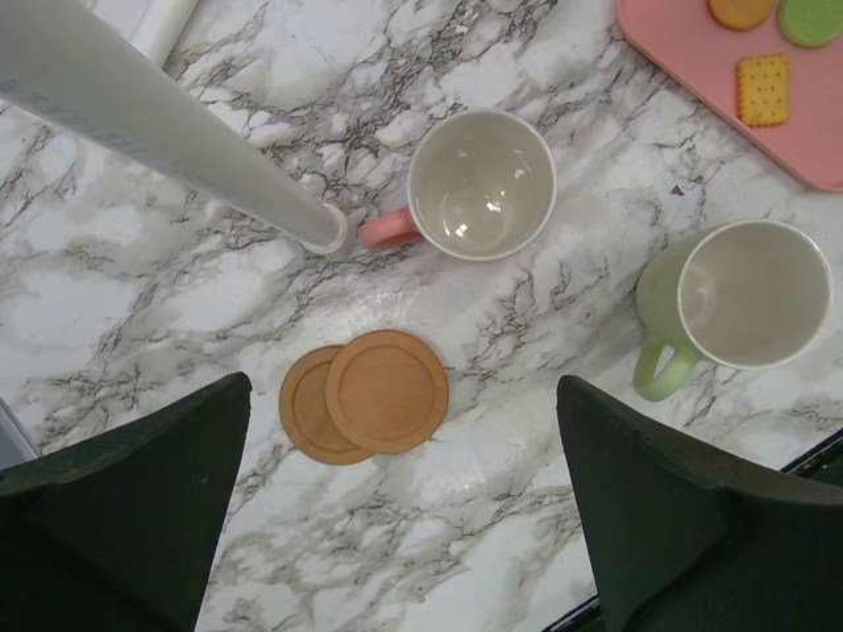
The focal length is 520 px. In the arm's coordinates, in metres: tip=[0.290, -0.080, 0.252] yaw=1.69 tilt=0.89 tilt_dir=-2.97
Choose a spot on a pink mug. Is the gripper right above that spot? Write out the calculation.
Pink mug: at (481, 183)
Going straight down, the gripper lands at: (439, 352)
Error right in the image ≈ 0.032 m
Error up in the image ≈ 0.120 m
Image right, in the arm's axes = (cos(yaw), sin(yaw)) = (cos(1.69), sin(1.69)) = (-0.119, 0.993)
Image up, in the arm's axes = (-sin(yaw), cos(yaw)) = (-0.993, -0.119)
Move = error right × image right + error up × image up = 0.032 × (-0.119, 0.993) + 0.120 × (-0.993, -0.119) = (-0.123, 0.017) m
Goal = tip + move = (0.290, -0.080) + (-0.123, 0.017) = (0.167, -0.063) m
Distance to move = √((-0.123)² + 0.017²) = 0.124 m
Lined up (within 0.02 m)? 0.124 ≥ 0.02, so no
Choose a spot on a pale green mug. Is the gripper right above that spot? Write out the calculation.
Pale green mug: at (739, 292)
Going straight down, the gripper lands at: (439, 352)
Error right in the image ≈ 0.201 m
Error up in the image ≈ 0.040 m
Image right, in the arm's axes = (cos(yaw), sin(yaw)) = (cos(1.69), sin(1.69)) = (-0.119, 0.993)
Image up, in the arm's axes = (-sin(yaw), cos(yaw)) = (-0.993, -0.119)
Move = error right × image right + error up × image up = 0.201 × (-0.119, 0.993) + 0.040 × (-0.993, -0.119) = (-0.064, 0.195) m
Goal = tip + move = (0.290, -0.080) + (-0.064, 0.195) = (0.226, 0.115) m
Distance to move = √((-0.064)² + 0.195²) = 0.205 m
Lined up (within 0.02 m)? 0.205 ≥ 0.02, so no
